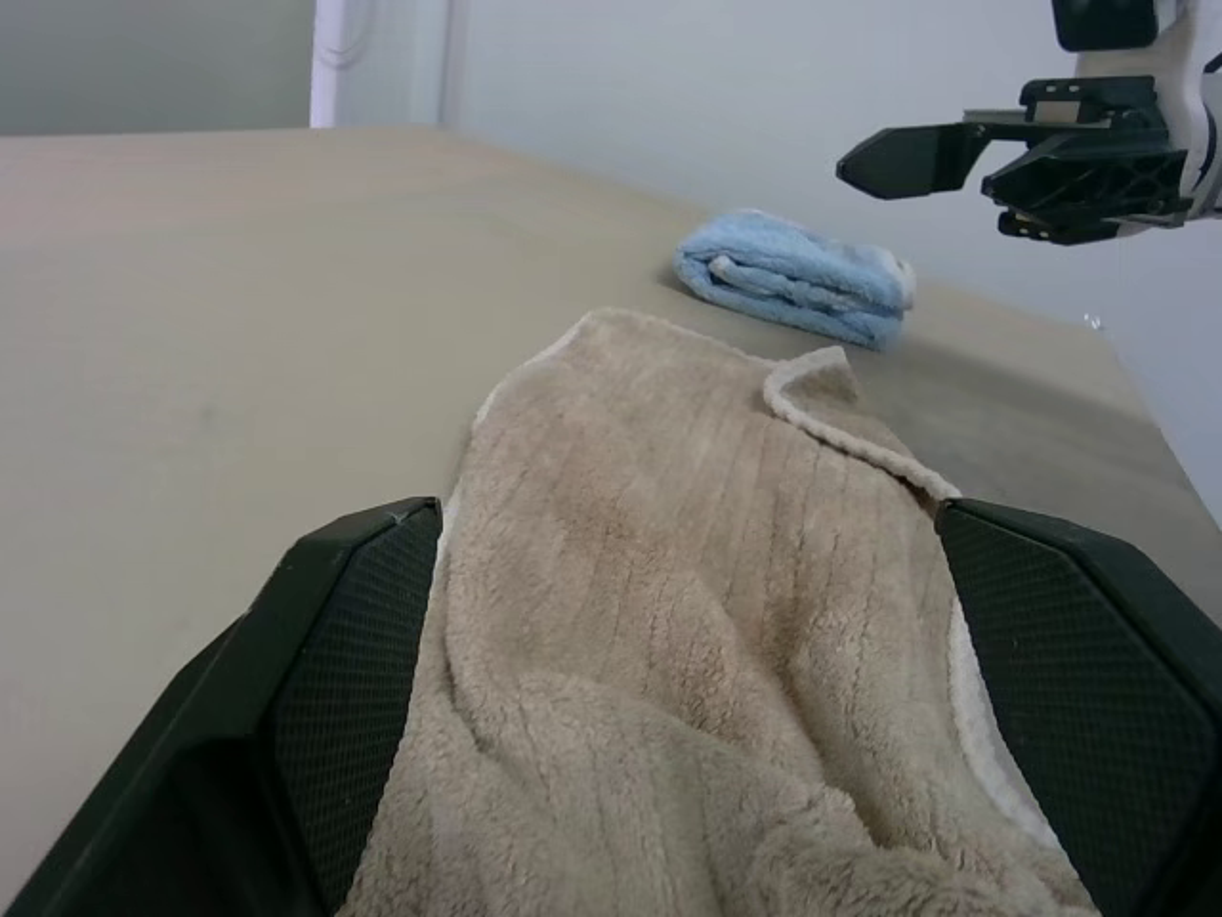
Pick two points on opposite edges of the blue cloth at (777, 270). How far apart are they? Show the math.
True size ≈ 14.3 cm
Endpoints: (684, 242), (905, 309)
Size in pixels = √((905 - 684)² + (309 - 242)²) = 231 px
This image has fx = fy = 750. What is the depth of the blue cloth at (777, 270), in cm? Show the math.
Distance from the camera = focal length × true size / size in pixels = 750 × 14.3 / 231 = 46.4 cm
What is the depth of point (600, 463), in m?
0.26
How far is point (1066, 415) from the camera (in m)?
0.44
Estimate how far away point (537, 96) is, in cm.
85.1
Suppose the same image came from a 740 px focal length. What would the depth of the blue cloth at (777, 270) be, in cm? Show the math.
Distance from the camera = focal length × true size / size in pixels = 740 × 14.3 / 231 = 45.8 cm
